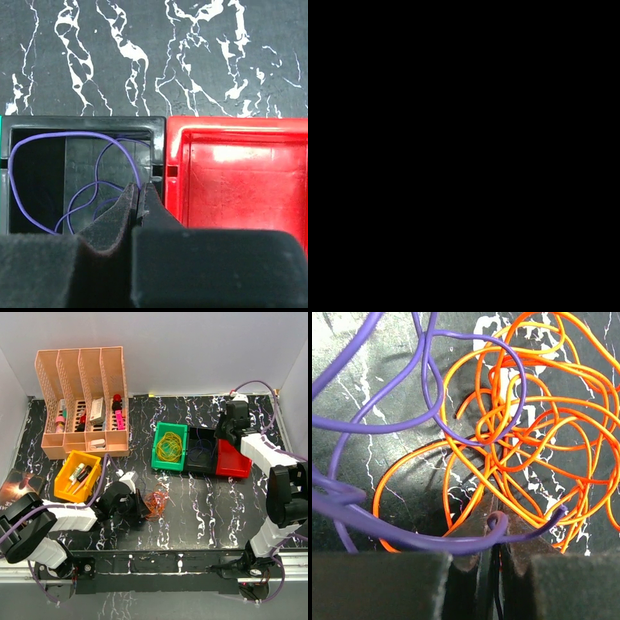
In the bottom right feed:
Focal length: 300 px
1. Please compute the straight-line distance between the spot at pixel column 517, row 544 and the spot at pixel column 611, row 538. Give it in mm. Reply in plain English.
Looks like 165 mm.
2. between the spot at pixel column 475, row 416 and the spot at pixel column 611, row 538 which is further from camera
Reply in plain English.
My answer is the spot at pixel column 611, row 538.
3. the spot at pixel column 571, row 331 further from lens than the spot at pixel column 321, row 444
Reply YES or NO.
YES
